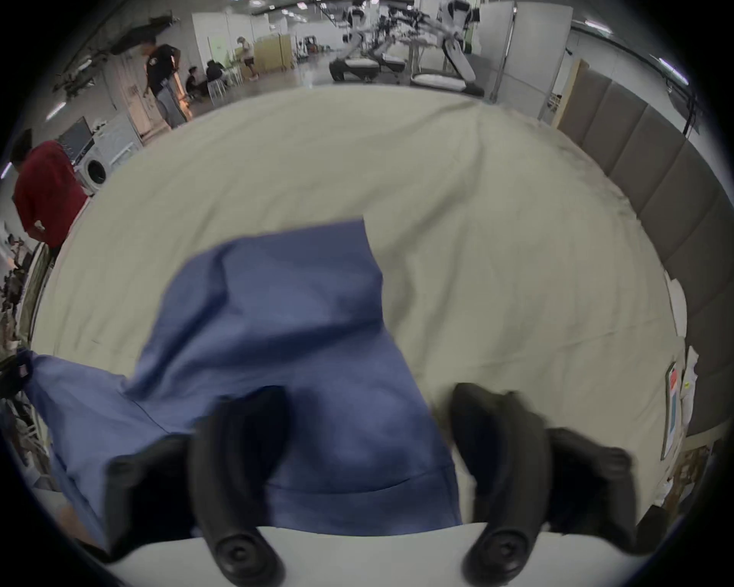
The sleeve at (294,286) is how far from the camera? 12.8 centimetres.
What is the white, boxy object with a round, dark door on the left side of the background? A front-loading washing machine.
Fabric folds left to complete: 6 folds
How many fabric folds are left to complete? There are 6 folds left to complete.
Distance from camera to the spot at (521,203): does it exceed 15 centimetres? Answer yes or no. Yes.
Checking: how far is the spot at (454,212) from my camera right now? 17.0 centimetres.
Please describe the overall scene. A piece of blue fabric lies on a broad surface covered with a pale, greenish-beige cloth, with dark gripper parts visible in the foreground. Beyond it is a large indoor workspace where several people and some robotic equipment can be seen. A padded grey panel stands along the right side.
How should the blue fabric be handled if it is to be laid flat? Grasp it gently by two corners and draw it outward slowly so that the folds open without bunching.
